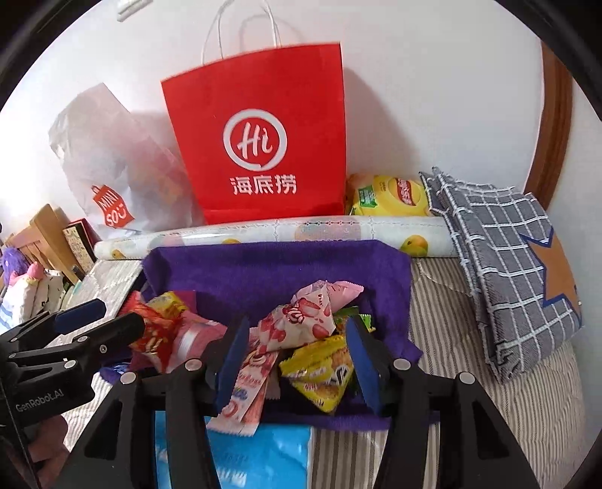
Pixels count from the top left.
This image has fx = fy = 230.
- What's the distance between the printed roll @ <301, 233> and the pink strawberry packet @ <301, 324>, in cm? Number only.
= 13.8
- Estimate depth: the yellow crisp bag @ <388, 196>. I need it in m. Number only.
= 0.338
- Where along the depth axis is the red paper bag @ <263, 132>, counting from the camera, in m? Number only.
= 0.250
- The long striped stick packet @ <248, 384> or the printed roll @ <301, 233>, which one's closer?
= long striped stick packet
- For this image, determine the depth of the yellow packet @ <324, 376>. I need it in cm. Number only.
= 13.9
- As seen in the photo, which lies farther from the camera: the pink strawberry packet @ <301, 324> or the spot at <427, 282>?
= spot at <427, 282>
